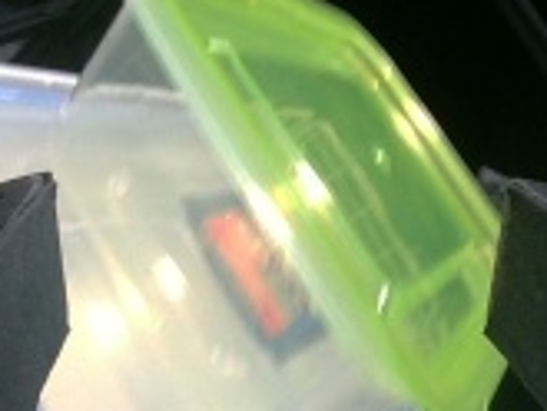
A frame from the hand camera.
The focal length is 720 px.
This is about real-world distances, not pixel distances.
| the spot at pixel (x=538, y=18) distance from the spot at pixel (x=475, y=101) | 15.4 cm |
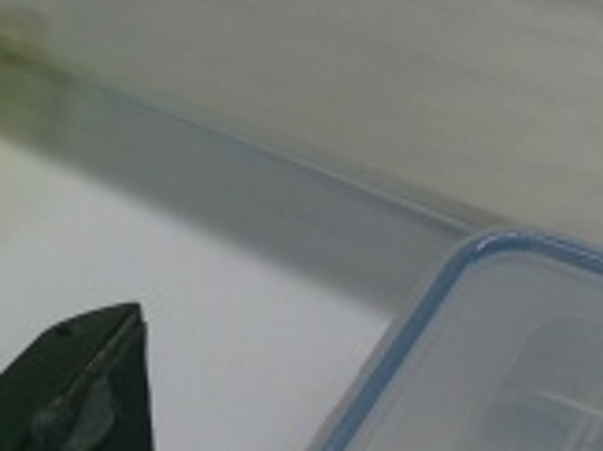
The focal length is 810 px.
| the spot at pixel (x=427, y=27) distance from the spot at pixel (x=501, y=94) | 5.5 cm |
